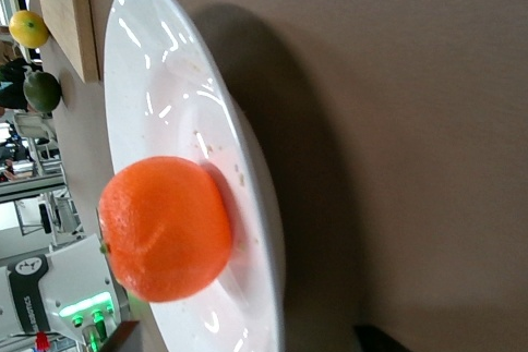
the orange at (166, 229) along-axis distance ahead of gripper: 1 in.
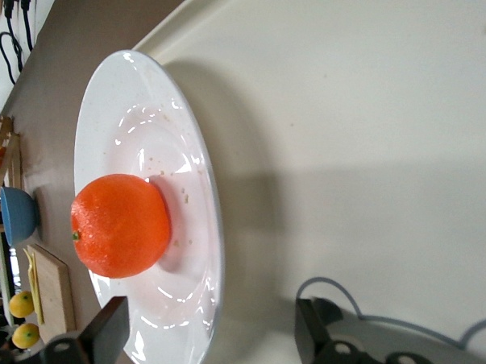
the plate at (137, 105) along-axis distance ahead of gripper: 3 in.
